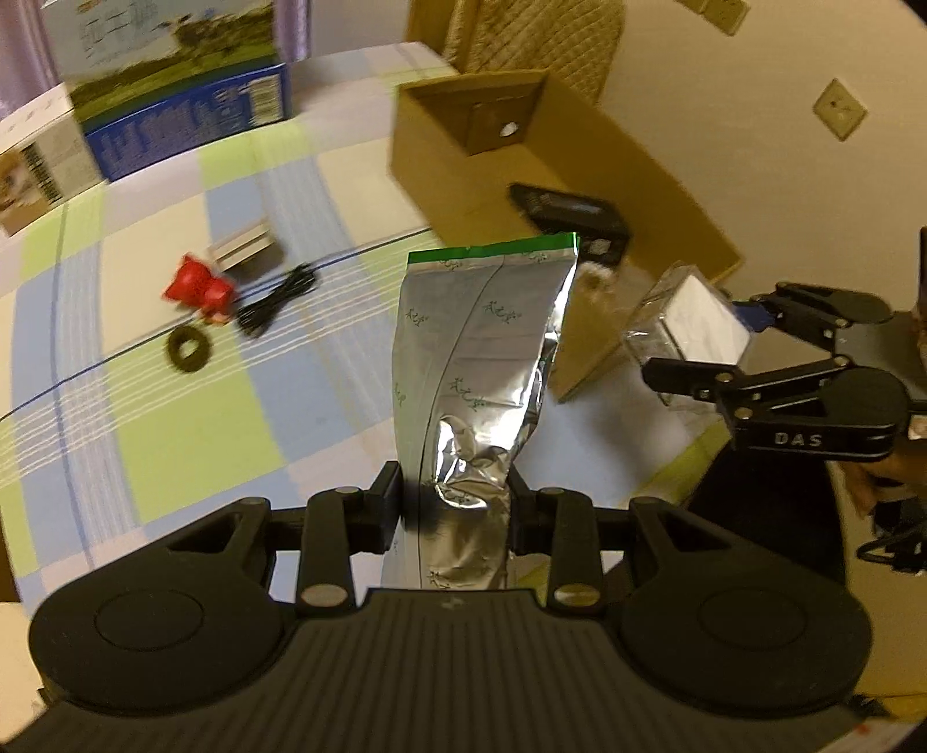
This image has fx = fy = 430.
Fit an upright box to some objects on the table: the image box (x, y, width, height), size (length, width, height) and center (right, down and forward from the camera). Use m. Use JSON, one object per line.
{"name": "red figurine", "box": [163, 254, 72, 69], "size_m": [0.062, 0.040, 0.039], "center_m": [-0.238, -0.074, 0.338]}

